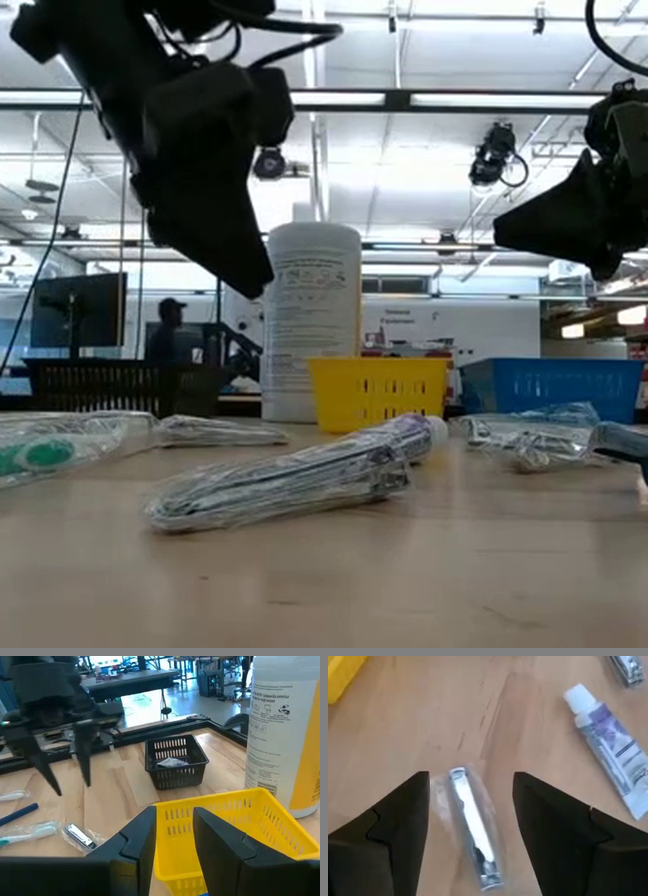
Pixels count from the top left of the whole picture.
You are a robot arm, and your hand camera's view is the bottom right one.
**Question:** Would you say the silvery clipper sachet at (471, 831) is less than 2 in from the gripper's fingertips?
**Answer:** No.

